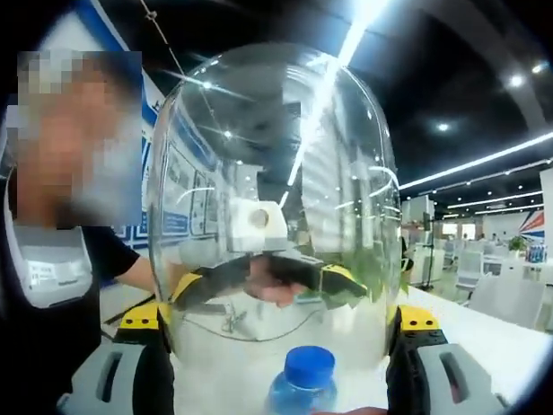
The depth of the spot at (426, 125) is 204.5 cm.
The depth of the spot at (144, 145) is 167.4 cm.
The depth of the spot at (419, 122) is 207.6 cm.
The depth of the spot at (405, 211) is 408.0 cm.
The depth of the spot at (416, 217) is 359.6 cm.
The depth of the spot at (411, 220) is 375.7 cm.
